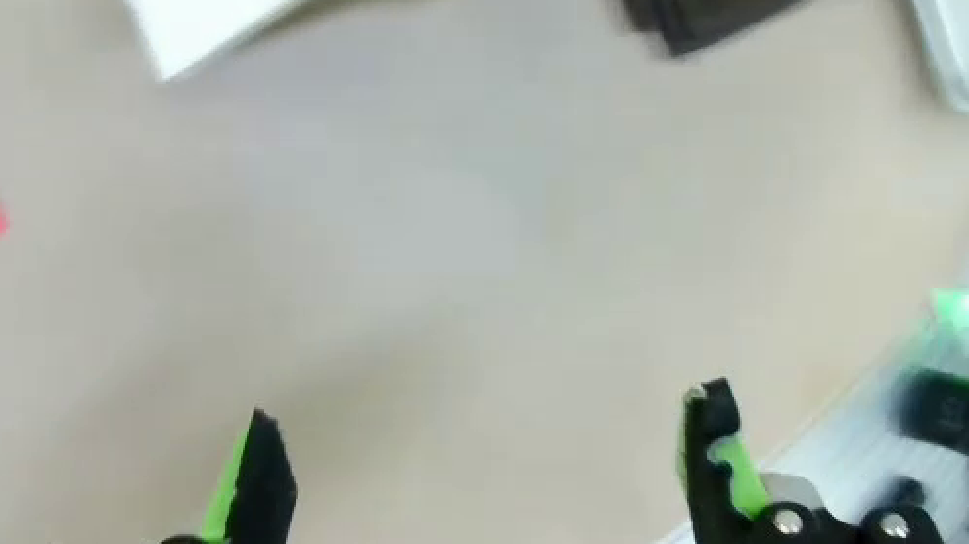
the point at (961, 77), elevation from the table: 0.015 meters.
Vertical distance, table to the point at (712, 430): 0.215 meters.
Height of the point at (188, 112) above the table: 0.000 meters.
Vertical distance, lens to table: 0.306 meters.
